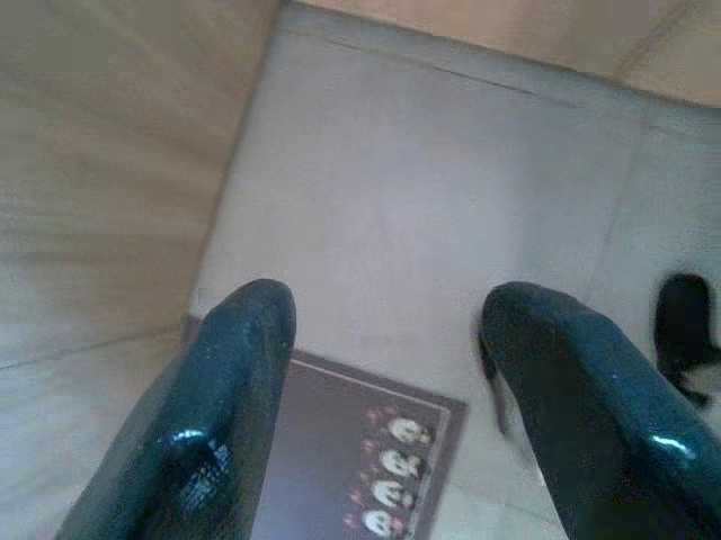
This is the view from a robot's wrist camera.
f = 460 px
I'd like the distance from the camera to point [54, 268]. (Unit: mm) roughly 387 millimetres
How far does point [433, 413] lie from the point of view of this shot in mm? roughly 667 millimetres
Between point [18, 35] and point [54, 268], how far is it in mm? roughly 179 millimetres
